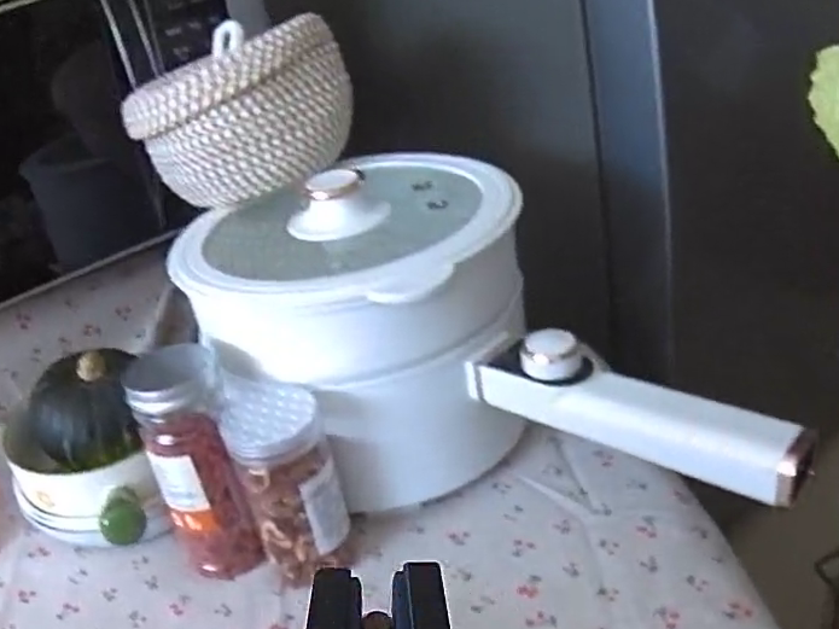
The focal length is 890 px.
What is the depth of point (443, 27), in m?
0.826
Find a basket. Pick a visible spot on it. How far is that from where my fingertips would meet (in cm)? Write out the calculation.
Where the fingertips would meet: at (384, 593), depth ≈ 12.9 cm
Basket: at (236, 127), depth ≈ 61.1 cm
Ahead = object depth - fingertip depth = 61.1 - 12.9 = 48.2 cm
Right of the fingertips ≈ -10.0 cm
Down from the fingertips ≈ -19.3 cm
Straight-line distance = sqrt(ahead^2 + right^2 + down^2) = sqrt(48.2^2 + (-10.0)^2 + (-19.3)^2) = 52.9 cm
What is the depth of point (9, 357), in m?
0.770
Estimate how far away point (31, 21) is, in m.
0.673
